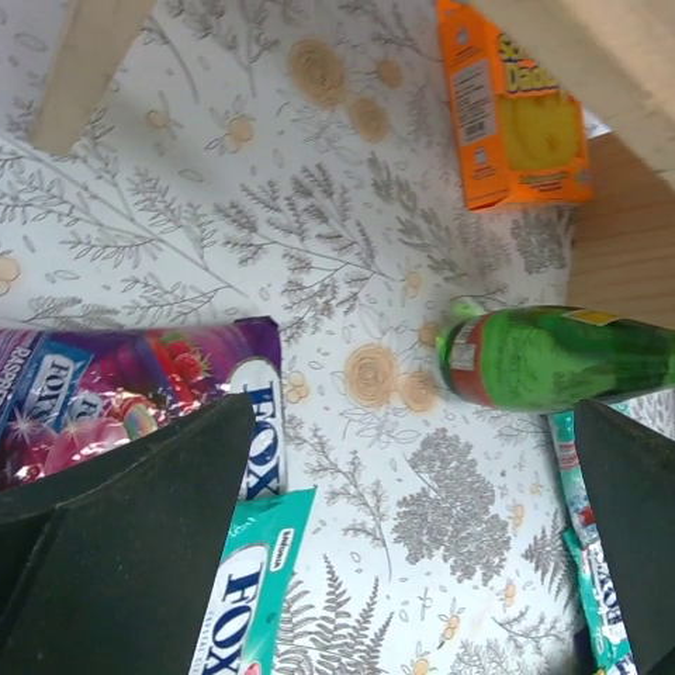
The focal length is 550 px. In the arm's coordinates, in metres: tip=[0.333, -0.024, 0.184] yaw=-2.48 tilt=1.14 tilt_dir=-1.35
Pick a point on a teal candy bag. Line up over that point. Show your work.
Teal candy bag: at (238, 636)
Going straight down, the gripper lands at: (188, 399)
Offset right in the image ≈ 0.017 m
Offset up in the image ≈ -0.110 m
Image right, in the arm's axes = (cos(yaw), sin(yaw)) = (cos(-2.48), sin(-2.48)) = (-0.789, -0.614)
Image up, in the arm's axes = (-sin(yaw), cos(yaw)) = (0.614, -0.789)
Move = offset right × image right + offset up × image up = 0.017 × (-0.789, -0.614) + (-0.110) × (0.614, -0.789) = (-0.081, 0.076) m
New position = tip + move = (0.333, -0.024) + (-0.081, 0.076) = (0.252, 0.052) m
Length of the move = √((-0.081)² + 0.076²) = 0.111 m
Lined up already (within 0.02 m)? 0.111 ≥ 0.02, so no
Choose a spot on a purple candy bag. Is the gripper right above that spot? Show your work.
Purple candy bag: at (63, 397)
Going straight down, the gripper lands at: (188, 399)
Offset right in the image ≈ -0.059 m
Offset up in the image ≈ 0.001 m
Image right, in the arm's axes = (cos(yaw), sin(yaw)) = (cos(-2.48), sin(-2.48)) = (-0.789, -0.614)
Image up, in the arm's axes = (-sin(yaw), cos(yaw)) = (0.614, -0.789)
Move = offset right × image right + offset up × image up = -0.059 × (-0.789, -0.614) + 0.001 × (0.614, -0.789) = (0.047, 0.035) m
New position = tip + move = (0.333, -0.024) + (0.047, 0.035) = (0.380, 0.011) m
Length of the move = √(0.047² + 0.035²) = 0.059 m
Lined up (within 0.02 m)? 0.059 ≥ 0.02, so no
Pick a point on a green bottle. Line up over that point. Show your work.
Green bottle: at (526, 359)
Going straight down, the gripper lands at: (188, 399)
Offset right in the image ≈ 0.165 m
Offset up in the image ≈ 0.023 m
Image right, in the arm's axes = (cos(yaw), sin(yaw)) = (cos(-2.48), sin(-2.48)) = (-0.789, -0.614)
Image up, in the arm's axes = (-sin(yaw), cos(yaw)) = (0.614, -0.789)
Move = offset right × image right + offset up × image up = 0.165 × (-0.789, -0.614) + 0.023 × (0.614, -0.789) = (-0.116, -0.119) m
New position = tip + move = (0.333, -0.024) + (-0.116, -0.119) = (0.217, -0.143) m
Length of the move = √((-0.116)² + (-0.119)²) = 0.166 m
Lined up already (within 0.02 m)? 0.166 ≥ 0.02, so no
